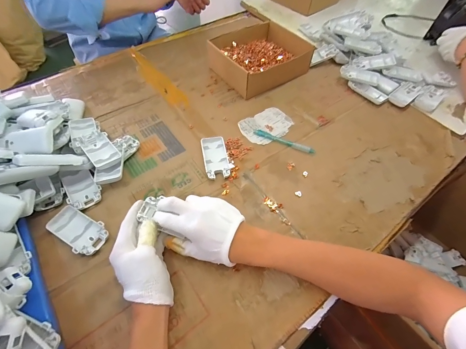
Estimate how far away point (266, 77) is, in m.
0.590
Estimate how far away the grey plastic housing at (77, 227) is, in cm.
37.9
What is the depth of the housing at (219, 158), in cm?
46.4
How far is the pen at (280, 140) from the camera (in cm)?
50.0
